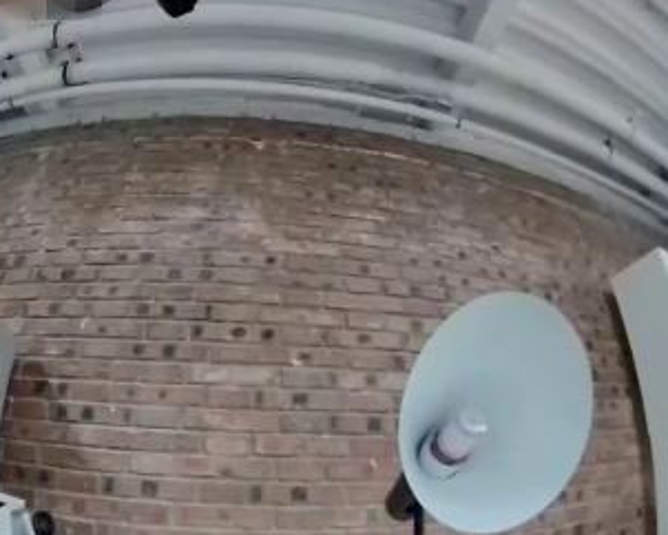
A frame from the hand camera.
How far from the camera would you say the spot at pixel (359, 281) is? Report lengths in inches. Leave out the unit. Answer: 40.1
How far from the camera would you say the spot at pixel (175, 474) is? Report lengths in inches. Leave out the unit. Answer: 24.1
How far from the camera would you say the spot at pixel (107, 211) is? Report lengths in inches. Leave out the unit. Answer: 39.2
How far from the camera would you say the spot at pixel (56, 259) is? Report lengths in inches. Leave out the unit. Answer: 34.0
